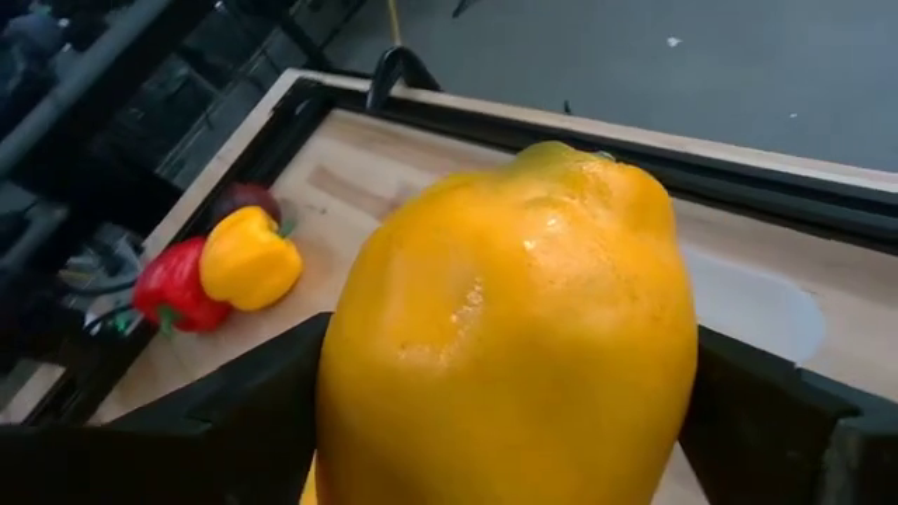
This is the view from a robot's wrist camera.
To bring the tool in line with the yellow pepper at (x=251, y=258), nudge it left.
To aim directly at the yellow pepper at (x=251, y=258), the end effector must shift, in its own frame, down.
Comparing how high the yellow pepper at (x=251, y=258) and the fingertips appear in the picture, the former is higher.
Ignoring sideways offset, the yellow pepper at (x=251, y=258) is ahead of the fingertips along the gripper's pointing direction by 248mm.
